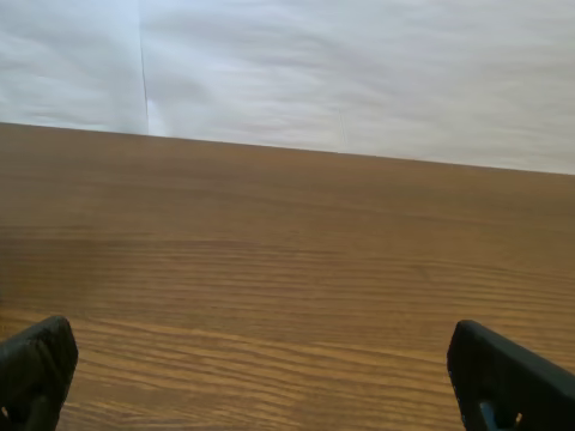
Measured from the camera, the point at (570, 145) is 62.4 centimetres away.
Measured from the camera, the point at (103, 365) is 27.0 centimetres away.
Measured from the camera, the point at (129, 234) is 40.3 centimetres away.
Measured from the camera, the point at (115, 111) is 60.9 centimetres away.
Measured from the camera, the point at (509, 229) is 49.4 centimetres away.
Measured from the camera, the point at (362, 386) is 28.5 centimetres away.
